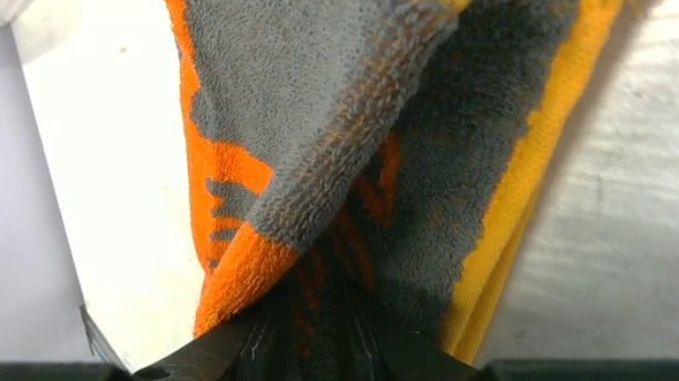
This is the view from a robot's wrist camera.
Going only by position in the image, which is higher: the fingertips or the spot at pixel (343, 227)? the spot at pixel (343, 227)
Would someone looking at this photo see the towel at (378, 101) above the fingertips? yes
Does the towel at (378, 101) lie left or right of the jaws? right
